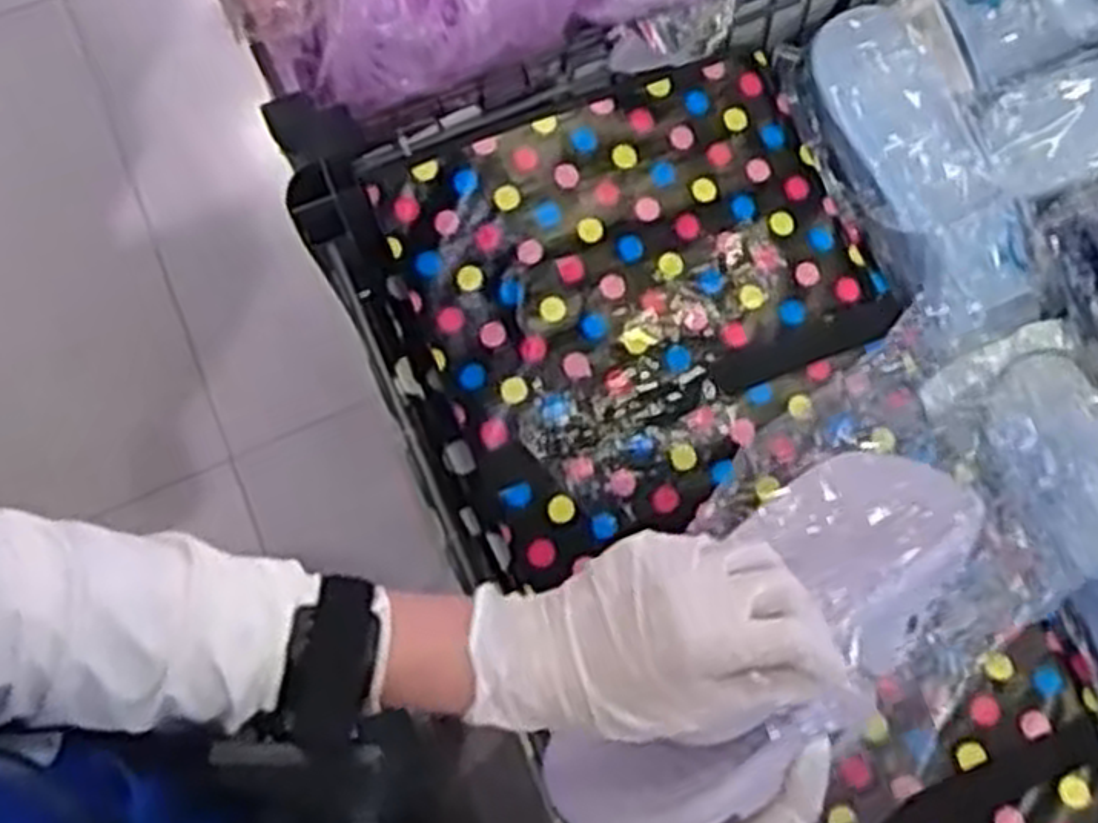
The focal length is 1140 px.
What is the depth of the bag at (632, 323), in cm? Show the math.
Endpoints: (443, 460), (886, 281)
Physical span ≈ 34.7 cm
Apparent span = √((886 − 443)² + (460 − 281)²) = 478 px
Distance = focal length × physical span ÷ apparent span = 1140 × 34.7 ÷ 478 = 82.8 cm
